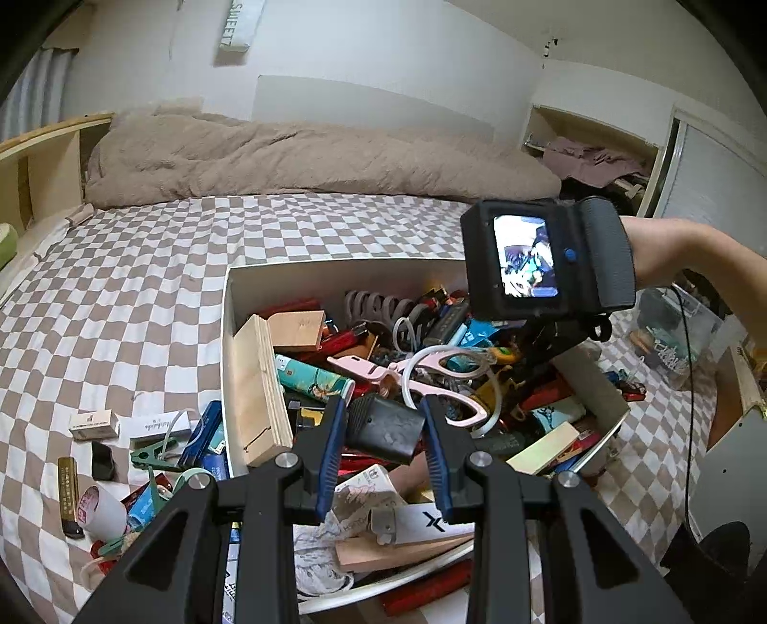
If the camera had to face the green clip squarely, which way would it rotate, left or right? left
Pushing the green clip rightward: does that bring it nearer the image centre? yes
